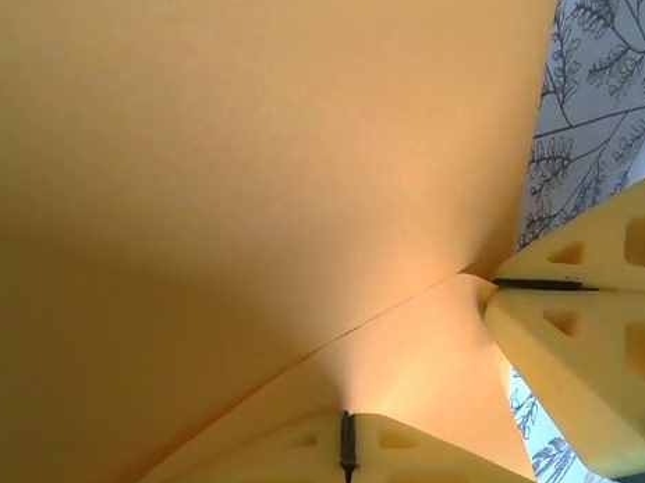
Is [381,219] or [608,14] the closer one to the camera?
[381,219]

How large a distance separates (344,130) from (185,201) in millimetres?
24

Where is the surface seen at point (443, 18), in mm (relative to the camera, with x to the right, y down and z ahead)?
(17, -32, 77)

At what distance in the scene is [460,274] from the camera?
0.101 m

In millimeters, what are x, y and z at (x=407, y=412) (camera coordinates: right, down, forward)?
(17, 33, 105)

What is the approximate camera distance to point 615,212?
0.097 metres

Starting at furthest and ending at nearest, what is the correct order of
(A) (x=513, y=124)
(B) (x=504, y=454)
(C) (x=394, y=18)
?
(B) (x=504, y=454), (A) (x=513, y=124), (C) (x=394, y=18)

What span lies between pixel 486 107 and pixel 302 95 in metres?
0.039

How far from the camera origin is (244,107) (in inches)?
2.43

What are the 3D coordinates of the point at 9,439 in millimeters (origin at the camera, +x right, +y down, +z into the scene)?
(-33, 21, 58)

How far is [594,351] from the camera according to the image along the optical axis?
8.5cm

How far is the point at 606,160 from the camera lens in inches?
5.09

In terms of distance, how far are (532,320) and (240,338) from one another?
5.2 centimetres

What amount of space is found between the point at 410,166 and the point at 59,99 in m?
0.050

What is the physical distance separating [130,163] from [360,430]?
51 millimetres

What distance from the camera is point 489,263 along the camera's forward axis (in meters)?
0.107

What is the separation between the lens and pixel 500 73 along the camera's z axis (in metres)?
0.090

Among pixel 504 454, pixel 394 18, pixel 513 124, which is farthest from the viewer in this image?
pixel 504 454

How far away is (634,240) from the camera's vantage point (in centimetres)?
9.9

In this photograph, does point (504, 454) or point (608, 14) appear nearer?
point (608, 14)

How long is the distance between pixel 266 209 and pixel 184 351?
21 mm

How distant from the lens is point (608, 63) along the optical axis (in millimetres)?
114
